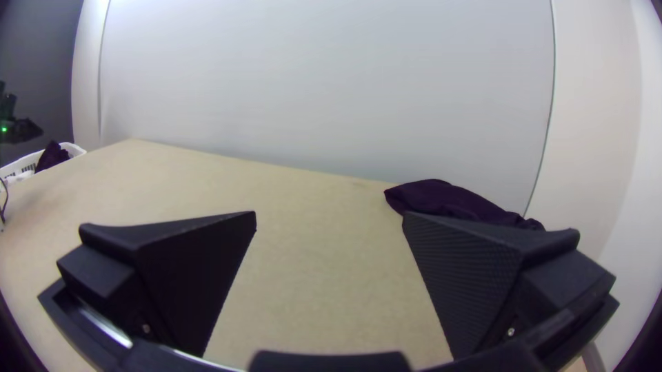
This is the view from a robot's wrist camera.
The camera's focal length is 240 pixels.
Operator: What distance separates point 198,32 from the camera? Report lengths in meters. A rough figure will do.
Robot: 0.57 m from the camera.
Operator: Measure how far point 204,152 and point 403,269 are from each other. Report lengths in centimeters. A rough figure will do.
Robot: Roughly 62 cm in a straight line.
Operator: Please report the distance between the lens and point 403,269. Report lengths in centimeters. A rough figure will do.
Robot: Depth: 27 cm.
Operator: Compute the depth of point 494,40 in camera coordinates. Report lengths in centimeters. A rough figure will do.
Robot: About 48 cm from the camera.
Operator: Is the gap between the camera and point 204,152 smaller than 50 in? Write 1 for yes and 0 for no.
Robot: 1
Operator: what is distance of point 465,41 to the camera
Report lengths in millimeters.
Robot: I'd estimate 496 mm.
